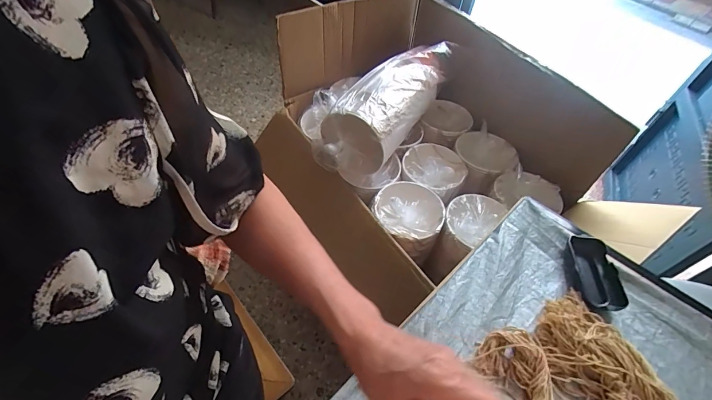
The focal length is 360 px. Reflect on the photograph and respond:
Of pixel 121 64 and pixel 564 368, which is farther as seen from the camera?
pixel 564 368

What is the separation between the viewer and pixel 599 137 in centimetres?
82.4

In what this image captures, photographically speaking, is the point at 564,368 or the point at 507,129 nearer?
the point at 564,368

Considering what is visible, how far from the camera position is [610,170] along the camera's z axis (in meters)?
1.698

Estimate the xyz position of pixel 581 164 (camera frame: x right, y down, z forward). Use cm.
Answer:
(56.2, -8.9, 89.1)

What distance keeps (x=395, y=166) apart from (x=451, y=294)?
19.47 inches

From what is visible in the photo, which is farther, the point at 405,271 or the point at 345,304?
the point at 405,271

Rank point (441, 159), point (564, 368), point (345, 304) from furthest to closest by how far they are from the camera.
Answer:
point (441, 159) > point (564, 368) > point (345, 304)

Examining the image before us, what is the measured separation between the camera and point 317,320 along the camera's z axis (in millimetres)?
1068

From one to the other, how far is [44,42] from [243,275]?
103.1cm

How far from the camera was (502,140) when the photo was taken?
40.69 inches

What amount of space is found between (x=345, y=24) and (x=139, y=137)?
2.867 feet

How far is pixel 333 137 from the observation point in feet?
2.606

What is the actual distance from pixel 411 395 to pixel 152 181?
248 mm

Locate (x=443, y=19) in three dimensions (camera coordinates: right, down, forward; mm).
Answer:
(251, -517, 1024)

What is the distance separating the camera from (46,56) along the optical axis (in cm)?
16.4

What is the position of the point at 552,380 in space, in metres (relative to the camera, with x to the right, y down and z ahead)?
(0.229, 0.211, 0.416)

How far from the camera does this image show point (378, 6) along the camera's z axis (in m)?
0.973

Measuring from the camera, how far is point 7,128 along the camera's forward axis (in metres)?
0.157

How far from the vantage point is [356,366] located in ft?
1.023

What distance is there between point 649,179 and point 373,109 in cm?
135.4

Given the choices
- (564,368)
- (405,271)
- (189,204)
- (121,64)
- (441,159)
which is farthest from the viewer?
(441,159)

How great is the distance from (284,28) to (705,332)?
0.942 m
